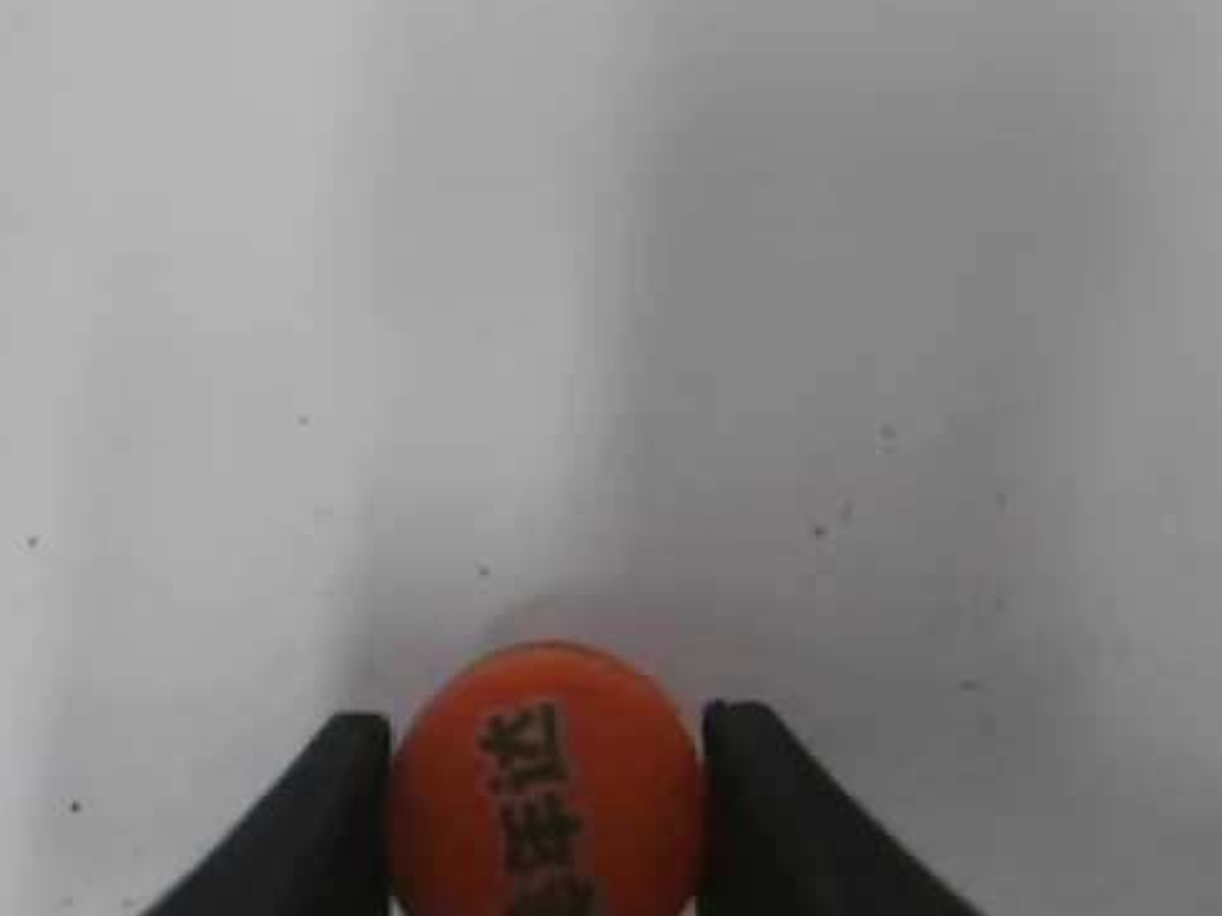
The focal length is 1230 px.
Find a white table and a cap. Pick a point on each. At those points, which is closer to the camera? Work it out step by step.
White table: pixel (555, 294), depth ≈ 12.4 cm
Cap: pixel (548, 849), depth ≈ 10.1 cm
Compare the depths: 10.1 < 12.4
Closer to the camera: cap
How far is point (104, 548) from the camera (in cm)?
12.9
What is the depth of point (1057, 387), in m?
0.12
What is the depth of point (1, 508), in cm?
13.0
